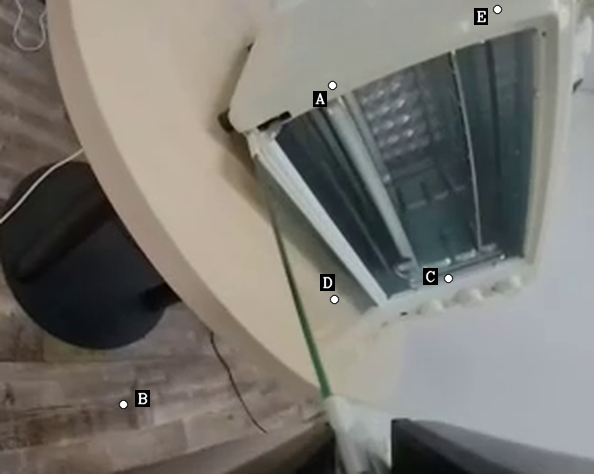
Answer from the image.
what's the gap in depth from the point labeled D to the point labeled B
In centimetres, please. 39.2 cm
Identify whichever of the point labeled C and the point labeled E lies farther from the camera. The point labeled C
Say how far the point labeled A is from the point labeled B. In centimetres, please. 91.9 cm
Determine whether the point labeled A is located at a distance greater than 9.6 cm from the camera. Yes
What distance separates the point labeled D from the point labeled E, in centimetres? 30.7 cm
